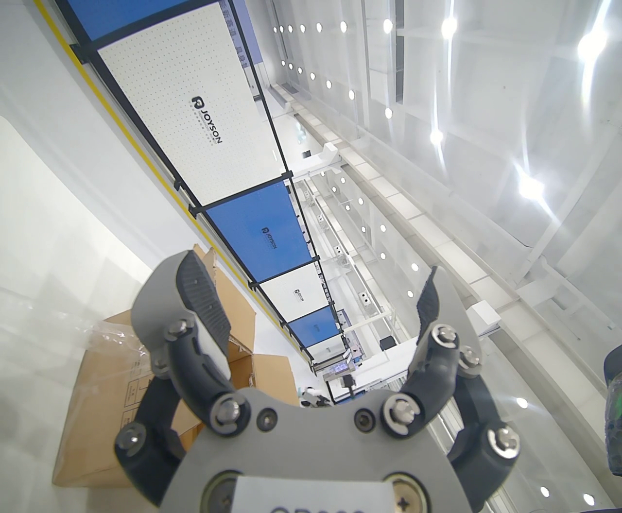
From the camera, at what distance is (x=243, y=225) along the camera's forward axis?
9.105 feet

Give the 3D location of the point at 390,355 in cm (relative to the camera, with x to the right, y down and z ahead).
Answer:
(220.1, 293.7, 683.4)

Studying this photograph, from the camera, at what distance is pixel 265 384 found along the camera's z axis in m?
0.590

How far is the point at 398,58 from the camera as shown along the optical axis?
22.771 ft

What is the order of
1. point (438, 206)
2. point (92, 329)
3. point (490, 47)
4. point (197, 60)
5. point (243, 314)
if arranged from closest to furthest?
point (92, 329)
point (243, 314)
point (197, 60)
point (490, 47)
point (438, 206)

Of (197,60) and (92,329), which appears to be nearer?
(92,329)

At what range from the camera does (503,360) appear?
6.482 meters

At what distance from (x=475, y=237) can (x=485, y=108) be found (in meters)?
3.561

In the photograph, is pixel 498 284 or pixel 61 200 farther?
pixel 498 284

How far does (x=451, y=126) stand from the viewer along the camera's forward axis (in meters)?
6.411

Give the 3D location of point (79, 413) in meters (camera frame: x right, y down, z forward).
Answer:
(-0.320, 0.211, 0.284)

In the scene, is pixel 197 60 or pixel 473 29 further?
pixel 473 29

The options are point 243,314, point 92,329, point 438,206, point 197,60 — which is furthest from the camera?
point 438,206

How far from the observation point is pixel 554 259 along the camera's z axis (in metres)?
5.459

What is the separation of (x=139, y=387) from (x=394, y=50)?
951.7 centimetres

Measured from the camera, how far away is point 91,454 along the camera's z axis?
248mm

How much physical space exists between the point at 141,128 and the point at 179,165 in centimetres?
39.6

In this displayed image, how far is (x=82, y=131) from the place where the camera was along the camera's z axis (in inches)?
52.31

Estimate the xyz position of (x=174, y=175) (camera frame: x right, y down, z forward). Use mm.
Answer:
(-1369, -785, 2182)

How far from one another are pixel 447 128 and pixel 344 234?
5.275m

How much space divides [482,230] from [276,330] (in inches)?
259.41

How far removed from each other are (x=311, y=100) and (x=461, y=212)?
31.313ft

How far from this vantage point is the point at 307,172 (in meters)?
10.334
